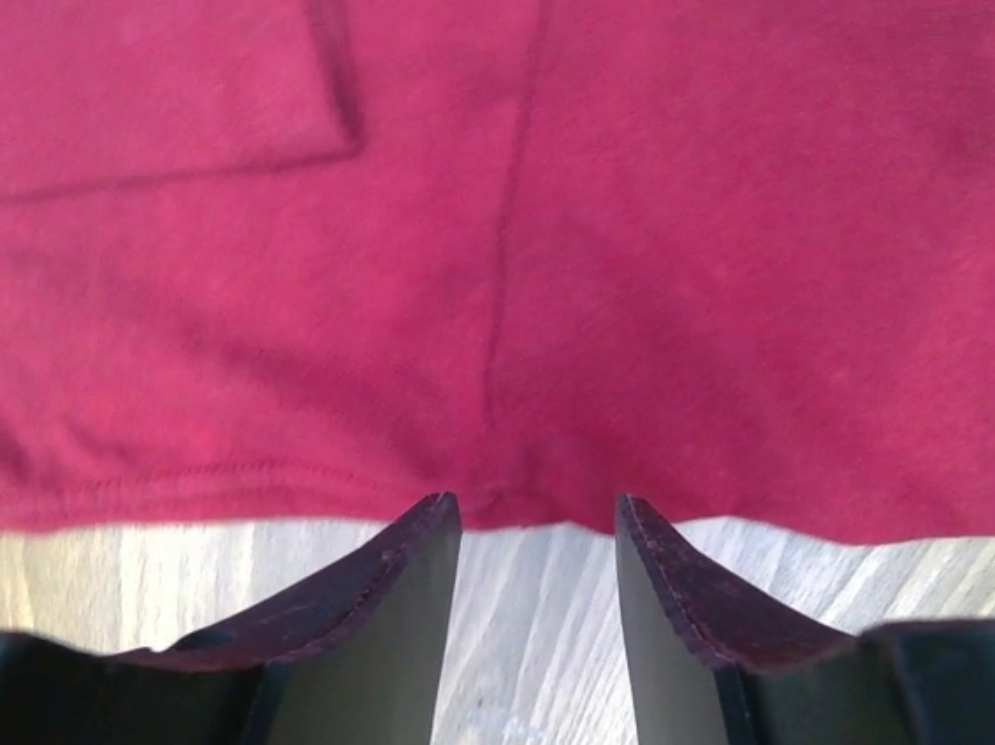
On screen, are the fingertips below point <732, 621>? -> No
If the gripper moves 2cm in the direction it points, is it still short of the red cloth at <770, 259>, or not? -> Yes
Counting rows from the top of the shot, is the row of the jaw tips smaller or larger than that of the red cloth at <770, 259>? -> Larger
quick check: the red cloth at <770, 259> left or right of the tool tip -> Right!
